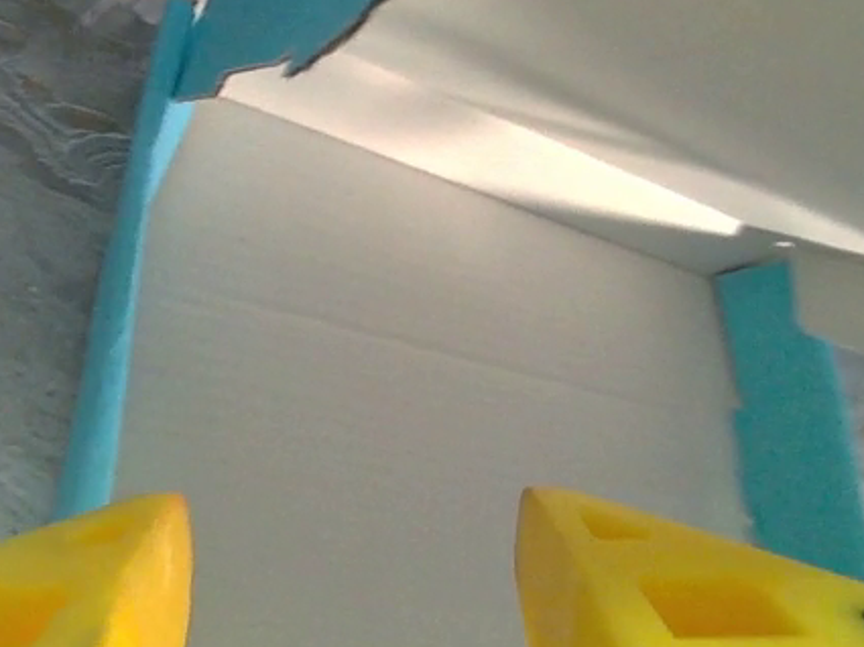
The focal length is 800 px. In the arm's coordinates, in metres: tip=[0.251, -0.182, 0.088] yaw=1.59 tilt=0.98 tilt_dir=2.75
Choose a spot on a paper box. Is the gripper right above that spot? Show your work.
Paper box: at (507, 178)
Spot straight below the gripper: (151, 555)
Gap right in the image ≈ 0.084 m
Gap up in the image ≈ 0.097 m
Image right, in the arm's axes = (cos(yaw), sin(yaw)) = (cos(1.59), sin(1.59)) = (-0.019, 1.000)
Image up, in the arm's axes = (-sin(yaw), cos(yaw)) = (-1.000, -0.019)
Move = gap right × image right + gap up × image up = 0.084 × (-0.019, 1.000) + 0.097 × (-1.000, -0.019) = (-0.099, 0.082) m
New position = tip + move = (0.251, -0.182) + (-0.099, 0.082) = (0.152, -0.100) m
Length of the move = √((-0.099)² + 0.082²) = 0.129 m
Lined up (within 0.02 m)? 0.129 ≥ 0.02, so no
